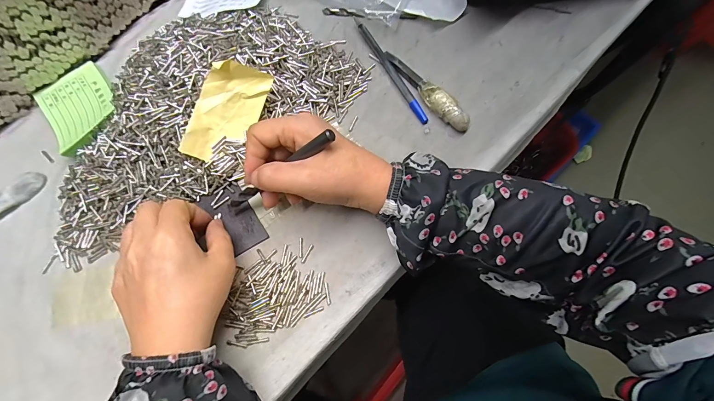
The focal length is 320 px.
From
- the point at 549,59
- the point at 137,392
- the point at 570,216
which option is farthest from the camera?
the point at 549,59

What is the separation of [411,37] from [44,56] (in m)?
0.366

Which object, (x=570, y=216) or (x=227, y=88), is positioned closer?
(x=570, y=216)

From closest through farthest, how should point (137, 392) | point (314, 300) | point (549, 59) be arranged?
point (137, 392) → point (314, 300) → point (549, 59)

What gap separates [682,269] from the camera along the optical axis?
7.26 inches

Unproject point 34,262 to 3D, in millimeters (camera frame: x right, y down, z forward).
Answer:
(-289, 55, 283)

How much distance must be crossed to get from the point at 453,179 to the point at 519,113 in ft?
0.411

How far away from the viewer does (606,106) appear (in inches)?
32.20

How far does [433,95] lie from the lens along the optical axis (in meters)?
0.298

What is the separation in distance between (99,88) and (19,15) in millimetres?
74

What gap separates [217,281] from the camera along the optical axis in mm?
226

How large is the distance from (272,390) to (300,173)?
16.9 cm

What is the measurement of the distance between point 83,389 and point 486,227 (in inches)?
13.24

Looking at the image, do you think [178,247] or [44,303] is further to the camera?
[44,303]

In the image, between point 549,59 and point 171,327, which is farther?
point 549,59

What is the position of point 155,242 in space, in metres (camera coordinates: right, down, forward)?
(-0.138, 0.029, 0.216)

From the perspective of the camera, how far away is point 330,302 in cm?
25.9

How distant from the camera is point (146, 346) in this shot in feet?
0.651

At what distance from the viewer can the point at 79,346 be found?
0.854ft

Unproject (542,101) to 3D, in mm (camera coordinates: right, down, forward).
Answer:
(178, -95, 303)

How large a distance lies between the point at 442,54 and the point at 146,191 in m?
0.318

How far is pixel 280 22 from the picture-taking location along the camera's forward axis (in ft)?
1.100

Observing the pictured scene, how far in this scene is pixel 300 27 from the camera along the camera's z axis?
346 mm
